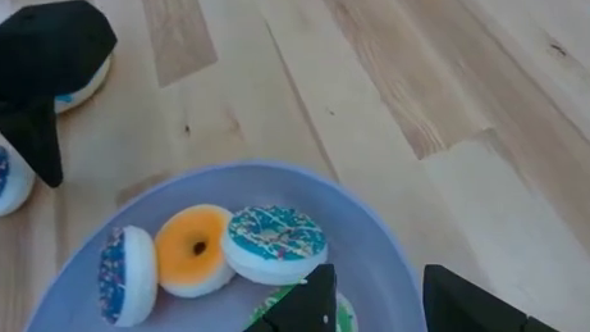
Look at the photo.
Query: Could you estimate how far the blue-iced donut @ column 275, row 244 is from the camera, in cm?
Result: Roughly 18.1 cm from the viewpoint.
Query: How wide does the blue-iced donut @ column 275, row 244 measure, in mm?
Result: About 46 mm across.
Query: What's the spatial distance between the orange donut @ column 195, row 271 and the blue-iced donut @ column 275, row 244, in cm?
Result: I'd say 4.8 cm.
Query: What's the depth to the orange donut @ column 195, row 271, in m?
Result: About 0.200 m.
